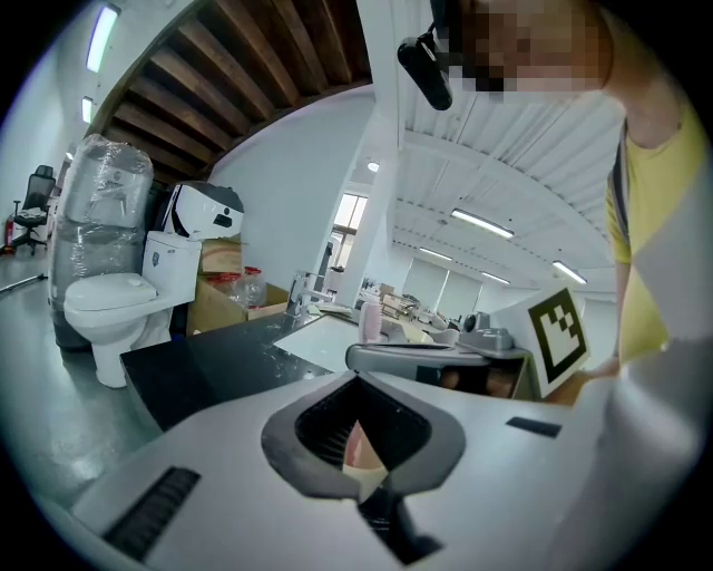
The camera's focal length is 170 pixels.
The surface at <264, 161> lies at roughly 129 cm from the camera.
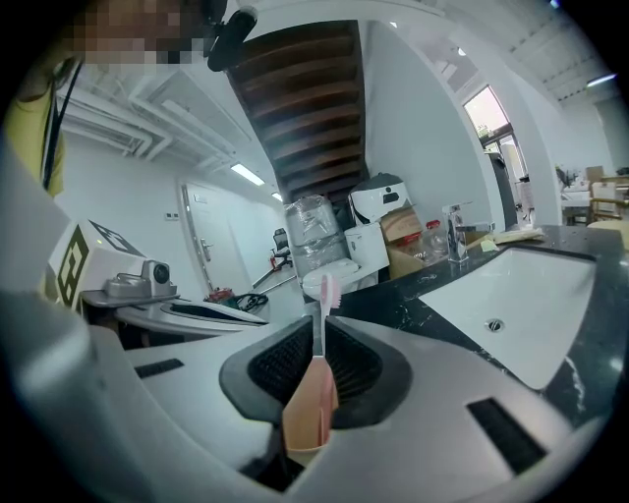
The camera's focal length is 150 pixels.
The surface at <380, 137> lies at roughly 144 cm from the camera.
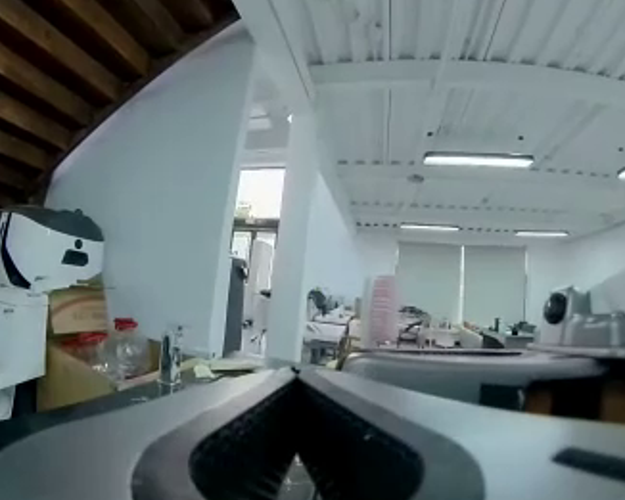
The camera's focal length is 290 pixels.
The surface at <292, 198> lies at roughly 237 cm from the camera.
